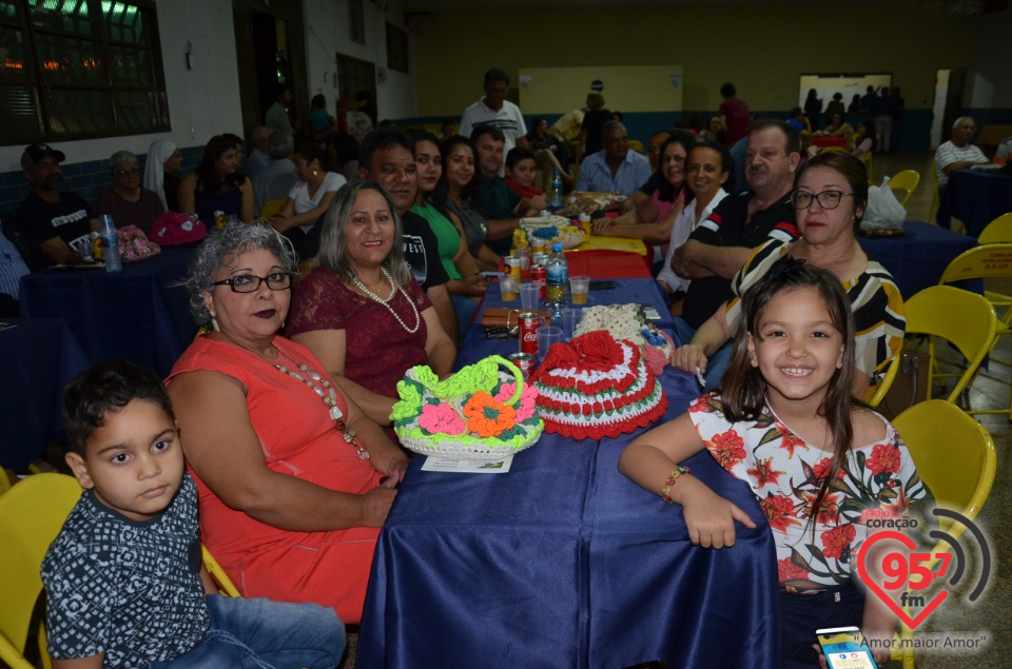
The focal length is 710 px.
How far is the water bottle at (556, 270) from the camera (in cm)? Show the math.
Opposite edges: (557, 242), (557, 304)
Physical size ~ 25.3 cm
Apparent size = 304 - 242 = 62 px
Distance from the camera = focal length * physical size / apparent size = 710 * 25.3 / 62 = 289.7 cm
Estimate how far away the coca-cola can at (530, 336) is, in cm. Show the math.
Opposite edges: (530, 311), (528, 354)
Physical size ~ 13.6 cm
Apparent size = sqrt((530 - 528)**2 + (354 - 311)**2) = 43 px
Distance from the camera = focal length * physical size / apparent size = 710 * 13.6 / 43 = 224.6 cm
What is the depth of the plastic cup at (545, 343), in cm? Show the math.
Opposite edges: (543, 326), (543, 359)
Physical size ~ 11.3 cm
Apparent size = 359 - 326 = 33 px
Distance from the camera = focal length * physical size / apparent size = 710 * 11.3 / 33 = 243.1 cm
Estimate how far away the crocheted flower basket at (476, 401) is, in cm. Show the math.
Opposite edges: (389, 418), (541, 418)
Physical size ~ 35.8 cm
Apparent size = 541 - 389 = 152 px
Distance from the camera = focal length * physical size / apparent size = 710 * 35.8 / 152 = 167.2 cm
